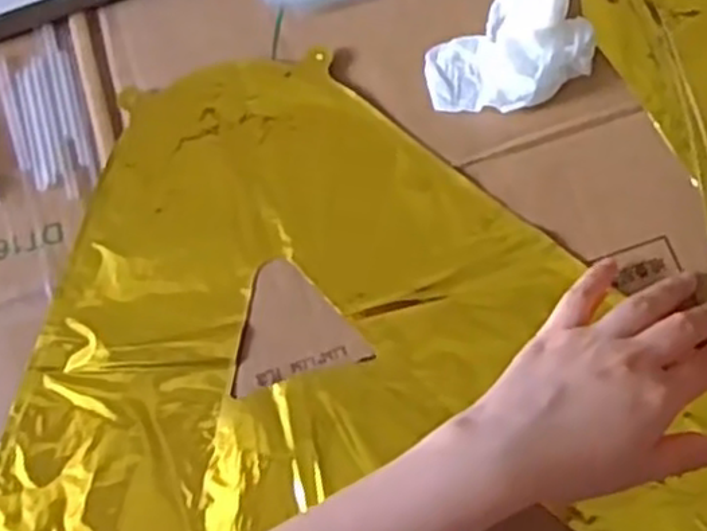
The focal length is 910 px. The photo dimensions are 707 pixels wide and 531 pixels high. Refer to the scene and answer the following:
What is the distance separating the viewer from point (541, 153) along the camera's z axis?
496 millimetres

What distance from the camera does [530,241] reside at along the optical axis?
1.551 feet

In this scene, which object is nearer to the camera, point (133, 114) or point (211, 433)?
point (211, 433)

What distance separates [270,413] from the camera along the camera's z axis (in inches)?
18.29

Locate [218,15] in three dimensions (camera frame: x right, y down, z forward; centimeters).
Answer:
(-7.8, -14.7, 56.0)

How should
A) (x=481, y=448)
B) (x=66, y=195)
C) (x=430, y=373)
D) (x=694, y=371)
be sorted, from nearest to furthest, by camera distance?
(x=481, y=448)
(x=694, y=371)
(x=430, y=373)
(x=66, y=195)

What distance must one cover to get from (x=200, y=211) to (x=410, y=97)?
0.132 meters

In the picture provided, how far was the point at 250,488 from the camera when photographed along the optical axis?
45.0 cm

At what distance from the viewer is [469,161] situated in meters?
0.500

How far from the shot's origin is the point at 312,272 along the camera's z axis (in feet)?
1.599

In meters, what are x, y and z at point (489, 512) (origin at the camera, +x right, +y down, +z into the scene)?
(0.058, 0.105, 0.379)

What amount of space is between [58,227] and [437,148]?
0.212m

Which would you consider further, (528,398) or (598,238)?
(598,238)

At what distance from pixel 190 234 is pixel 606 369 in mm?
236

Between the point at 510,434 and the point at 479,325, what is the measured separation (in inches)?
3.61

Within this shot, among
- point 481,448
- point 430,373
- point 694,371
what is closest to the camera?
point 481,448

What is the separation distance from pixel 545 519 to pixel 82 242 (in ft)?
0.930

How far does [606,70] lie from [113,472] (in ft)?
1.109

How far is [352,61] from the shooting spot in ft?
1.756

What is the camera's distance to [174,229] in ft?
1.671

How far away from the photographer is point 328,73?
52.9 centimetres

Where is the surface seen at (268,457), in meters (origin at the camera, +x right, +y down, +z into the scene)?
(-0.041, 0.095, 0.455)

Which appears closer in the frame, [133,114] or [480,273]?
[480,273]
